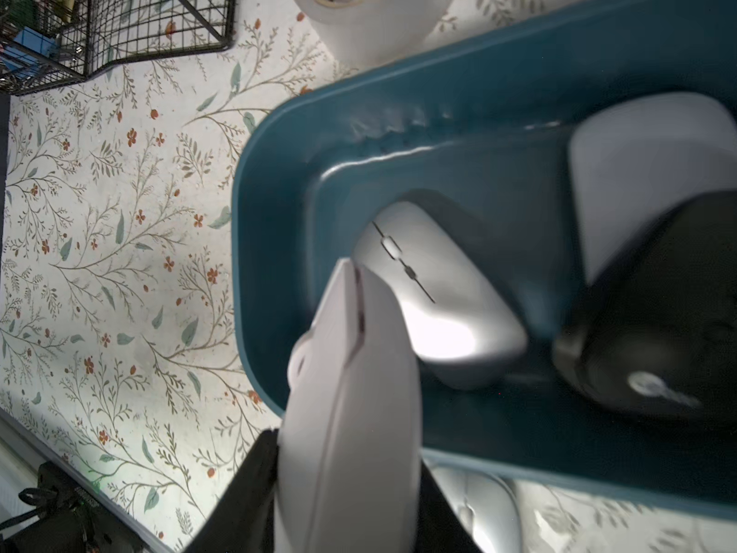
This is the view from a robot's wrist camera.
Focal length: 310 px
distance camera to point (453, 494): 0.18 metres.
sensor-to-point (552, 459) distance: 0.13 metres.
point (604, 213) camera depth: 0.15 metres.
point (71, 261) to point (330, 135) straight line: 0.37 metres.
distance between point (552, 459) and point (453, 494): 0.08 metres.
